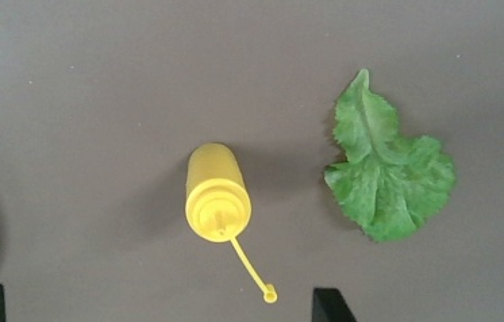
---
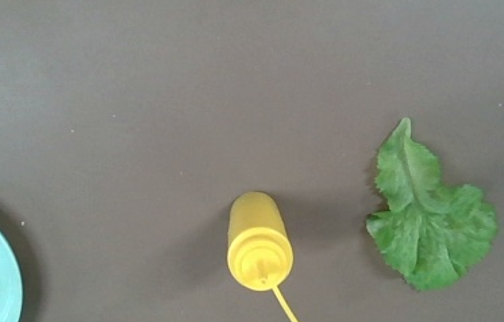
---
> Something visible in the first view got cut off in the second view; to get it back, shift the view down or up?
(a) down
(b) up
(a)
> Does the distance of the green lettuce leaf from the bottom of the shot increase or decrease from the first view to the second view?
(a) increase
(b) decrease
(b)
